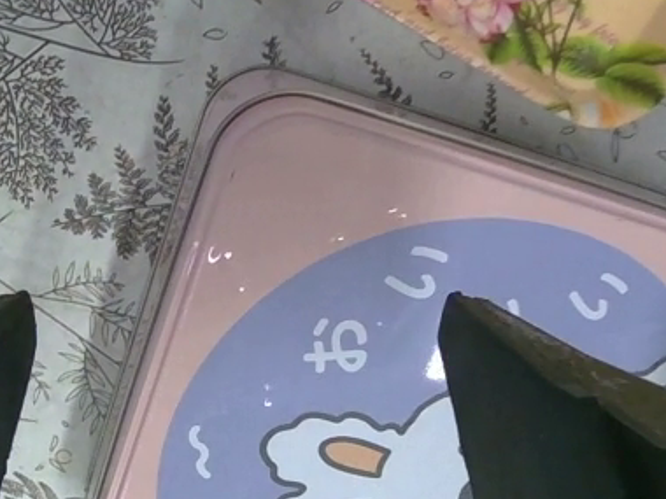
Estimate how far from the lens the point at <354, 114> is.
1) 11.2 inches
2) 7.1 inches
2)
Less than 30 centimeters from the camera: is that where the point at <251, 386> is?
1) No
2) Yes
2)
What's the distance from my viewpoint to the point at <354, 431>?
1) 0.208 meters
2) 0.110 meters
1)
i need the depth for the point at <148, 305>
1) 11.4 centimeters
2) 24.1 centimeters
2)
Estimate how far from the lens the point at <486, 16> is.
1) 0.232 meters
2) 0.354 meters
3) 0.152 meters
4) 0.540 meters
1)
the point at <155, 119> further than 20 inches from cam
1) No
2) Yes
1)
